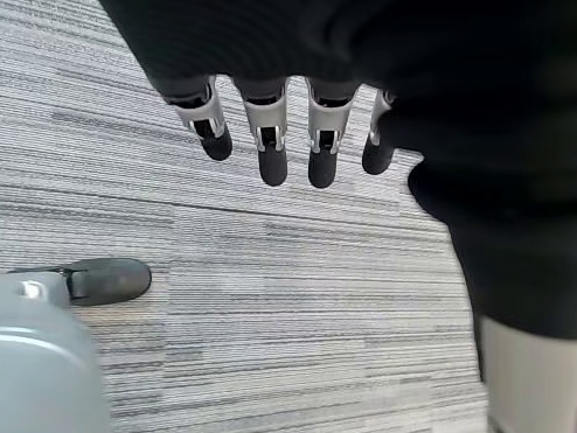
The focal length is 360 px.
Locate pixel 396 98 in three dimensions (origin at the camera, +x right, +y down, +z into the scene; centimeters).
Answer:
(1.9, -2.0, 6.2)

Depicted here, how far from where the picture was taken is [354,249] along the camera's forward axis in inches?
24.28

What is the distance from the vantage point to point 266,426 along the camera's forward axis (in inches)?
21.14

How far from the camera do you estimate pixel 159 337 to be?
1.645 ft

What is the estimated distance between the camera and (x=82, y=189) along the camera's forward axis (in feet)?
1.66

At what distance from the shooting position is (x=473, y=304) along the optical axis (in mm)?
73

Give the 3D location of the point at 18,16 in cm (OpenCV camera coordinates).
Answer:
(-35.7, -26.5, 50.2)

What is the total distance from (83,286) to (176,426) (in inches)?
8.88

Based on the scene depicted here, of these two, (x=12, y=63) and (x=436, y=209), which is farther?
(x=12, y=63)

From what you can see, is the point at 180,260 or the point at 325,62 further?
the point at 180,260

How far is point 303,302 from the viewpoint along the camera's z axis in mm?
573

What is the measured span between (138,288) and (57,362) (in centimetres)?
29.0

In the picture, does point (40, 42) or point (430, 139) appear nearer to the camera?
point (430, 139)

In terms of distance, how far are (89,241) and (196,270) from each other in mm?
144

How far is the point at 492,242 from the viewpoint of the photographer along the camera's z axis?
0.06 metres

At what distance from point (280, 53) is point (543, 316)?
0.223 ft

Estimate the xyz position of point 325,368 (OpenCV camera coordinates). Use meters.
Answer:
(0.060, 0.243, 0.576)

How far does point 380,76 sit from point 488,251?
0.04 metres

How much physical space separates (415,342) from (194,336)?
38.8 cm

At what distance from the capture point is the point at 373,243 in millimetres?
632

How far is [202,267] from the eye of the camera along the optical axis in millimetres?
530
